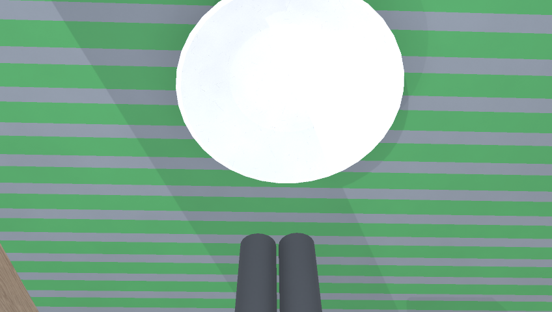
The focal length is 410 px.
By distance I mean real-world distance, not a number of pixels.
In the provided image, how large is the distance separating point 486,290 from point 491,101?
231mm

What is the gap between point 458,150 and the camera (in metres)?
0.310

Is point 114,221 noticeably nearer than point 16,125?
No

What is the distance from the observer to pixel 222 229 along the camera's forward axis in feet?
1.178

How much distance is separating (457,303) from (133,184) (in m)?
0.352

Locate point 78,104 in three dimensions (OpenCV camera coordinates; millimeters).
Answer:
(-138, -36, 283)

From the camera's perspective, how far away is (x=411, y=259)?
1.268ft

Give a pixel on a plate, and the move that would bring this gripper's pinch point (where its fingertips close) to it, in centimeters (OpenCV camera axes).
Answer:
(289, 86), offset (0.9, -8.3, 11.3)

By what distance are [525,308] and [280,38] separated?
40.3 centimetres

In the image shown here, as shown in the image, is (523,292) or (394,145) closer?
(394,145)

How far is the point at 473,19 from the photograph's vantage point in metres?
0.249

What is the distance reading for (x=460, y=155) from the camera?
31.3cm

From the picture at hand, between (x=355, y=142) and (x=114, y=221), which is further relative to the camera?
(x=114, y=221)

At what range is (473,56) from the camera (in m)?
0.264

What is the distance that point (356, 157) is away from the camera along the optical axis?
0.282 m

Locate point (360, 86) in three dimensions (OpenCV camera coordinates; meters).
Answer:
(0.056, -0.046, 0.267)

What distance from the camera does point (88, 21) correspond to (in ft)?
0.815

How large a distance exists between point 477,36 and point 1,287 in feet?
7.445
